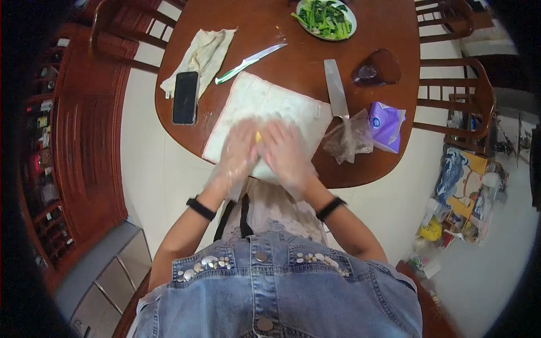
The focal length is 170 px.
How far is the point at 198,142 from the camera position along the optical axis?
431 mm

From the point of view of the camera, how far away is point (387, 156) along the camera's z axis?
47.0 centimetres

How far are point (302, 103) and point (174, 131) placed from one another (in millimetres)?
369

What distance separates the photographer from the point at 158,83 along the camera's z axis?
0.38 m

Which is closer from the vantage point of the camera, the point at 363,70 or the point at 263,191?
the point at 363,70

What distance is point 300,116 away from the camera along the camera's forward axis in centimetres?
43.1

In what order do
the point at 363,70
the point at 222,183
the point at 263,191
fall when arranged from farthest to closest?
the point at 263,191
the point at 363,70
the point at 222,183

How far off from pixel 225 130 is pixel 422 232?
86.67 inches

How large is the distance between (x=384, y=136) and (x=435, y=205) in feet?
5.75

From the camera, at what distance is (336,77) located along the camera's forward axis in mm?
405

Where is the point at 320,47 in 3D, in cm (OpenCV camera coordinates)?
(10.9, -32.8, 38.1)

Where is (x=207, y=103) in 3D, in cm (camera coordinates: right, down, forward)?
(-19.7, -17.1, 40.9)

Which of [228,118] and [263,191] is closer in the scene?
[228,118]

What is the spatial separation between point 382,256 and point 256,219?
0.30m

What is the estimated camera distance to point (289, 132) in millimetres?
394

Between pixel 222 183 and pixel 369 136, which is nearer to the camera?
pixel 222 183

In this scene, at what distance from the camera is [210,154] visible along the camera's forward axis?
44.6cm

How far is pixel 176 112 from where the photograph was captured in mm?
401

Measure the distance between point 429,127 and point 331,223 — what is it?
64.0cm

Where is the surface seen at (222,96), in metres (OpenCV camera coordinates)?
(-0.151, -0.186, 0.407)

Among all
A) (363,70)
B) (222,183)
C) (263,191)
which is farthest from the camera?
(263,191)

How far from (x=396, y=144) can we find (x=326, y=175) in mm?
221

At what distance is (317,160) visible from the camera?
0.46 meters
